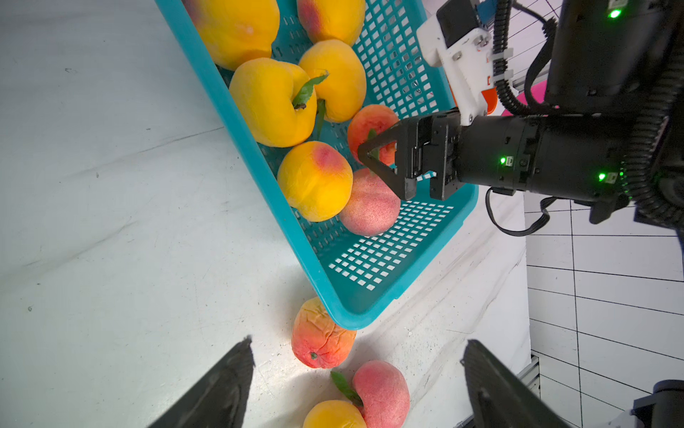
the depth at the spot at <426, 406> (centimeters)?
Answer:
40.8
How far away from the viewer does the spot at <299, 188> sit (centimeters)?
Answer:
22.8
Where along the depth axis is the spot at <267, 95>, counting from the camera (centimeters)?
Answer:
19.9
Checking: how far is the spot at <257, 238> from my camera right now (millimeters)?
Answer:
264
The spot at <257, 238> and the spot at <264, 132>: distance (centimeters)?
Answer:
11.0
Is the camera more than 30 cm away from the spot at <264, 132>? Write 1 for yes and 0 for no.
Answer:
0
